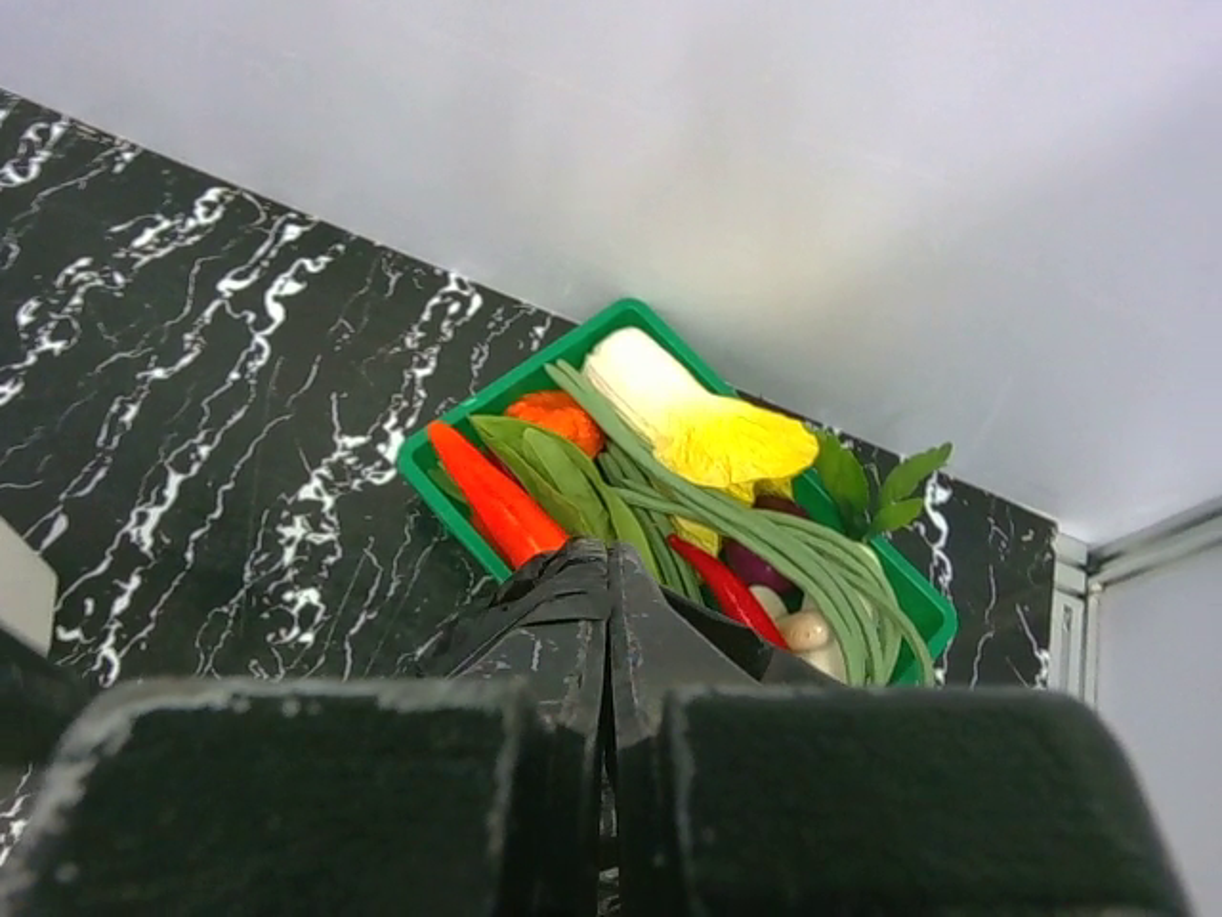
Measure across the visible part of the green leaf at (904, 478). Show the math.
Actual size: about 6.3 cm
Endpoints: (879, 501), (945, 443)
Size in the image = sqrt((945 - 879)^2 + (501 - 443)^2) = 88 px
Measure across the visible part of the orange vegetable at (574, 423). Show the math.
Actual size: about 7.0 cm
Endpoints: (524, 398), (604, 438)
Size in the image = sqrt((604 - 524)^2 + (438 - 398)^2) = 89 px
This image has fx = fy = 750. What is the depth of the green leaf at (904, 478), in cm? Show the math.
Depth = focal length * actual size / size in the image = 750 * 6.3 / 88 = 53.7 cm
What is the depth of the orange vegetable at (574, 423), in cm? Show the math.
Depth = focal length * actual size / size in the image = 750 * 7.0 / 89 = 59.0 cm
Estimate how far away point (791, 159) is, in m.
0.47
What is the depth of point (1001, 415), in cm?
60.2
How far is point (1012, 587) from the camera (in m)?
0.65
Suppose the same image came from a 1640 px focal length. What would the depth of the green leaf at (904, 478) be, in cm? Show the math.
Depth = focal length * actual size / size in the image = 1640 * 6.3 / 88 = 117.4 cm
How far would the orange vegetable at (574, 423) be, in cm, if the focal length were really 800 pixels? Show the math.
Depth = focal length * actual size / size in the image = 800 * 7.0 / 89 = 62.9 cm
